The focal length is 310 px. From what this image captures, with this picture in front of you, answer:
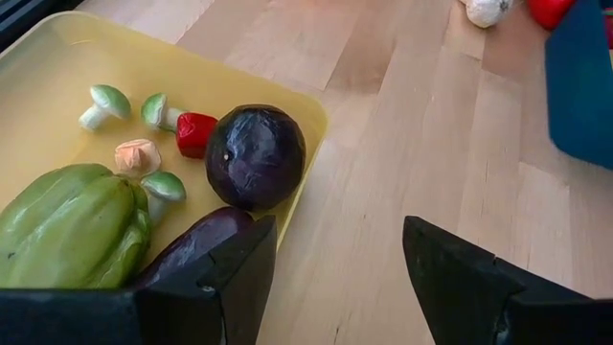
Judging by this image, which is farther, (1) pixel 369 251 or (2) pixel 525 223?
(2) pixel 525 223

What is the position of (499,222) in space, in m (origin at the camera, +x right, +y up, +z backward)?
(0.153, -0.038, -0.247)

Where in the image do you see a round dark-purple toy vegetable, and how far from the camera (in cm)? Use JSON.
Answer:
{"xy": [256, 155], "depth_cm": 17.7}

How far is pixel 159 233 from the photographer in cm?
20.3

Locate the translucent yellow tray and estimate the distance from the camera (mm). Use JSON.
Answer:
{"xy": [43, 80], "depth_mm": 239}

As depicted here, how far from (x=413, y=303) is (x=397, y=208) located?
68mm

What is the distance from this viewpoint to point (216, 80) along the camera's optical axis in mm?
235

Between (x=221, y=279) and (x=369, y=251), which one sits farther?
(x=369, y=251)

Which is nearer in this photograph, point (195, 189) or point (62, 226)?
point (62, 226)

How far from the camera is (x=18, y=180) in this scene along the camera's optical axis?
0.205m

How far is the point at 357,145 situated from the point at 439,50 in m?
0.161

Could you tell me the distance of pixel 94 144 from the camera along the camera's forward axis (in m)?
0.225

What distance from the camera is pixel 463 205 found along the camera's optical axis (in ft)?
0.818

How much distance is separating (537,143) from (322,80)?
0.213m

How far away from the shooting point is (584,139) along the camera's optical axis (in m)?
0.273

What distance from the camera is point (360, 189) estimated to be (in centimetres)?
24.2

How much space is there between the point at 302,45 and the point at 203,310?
289 millimetres

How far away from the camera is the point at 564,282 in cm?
23.3

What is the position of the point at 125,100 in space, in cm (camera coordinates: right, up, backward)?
(-13.6, 5.6, -22.8)
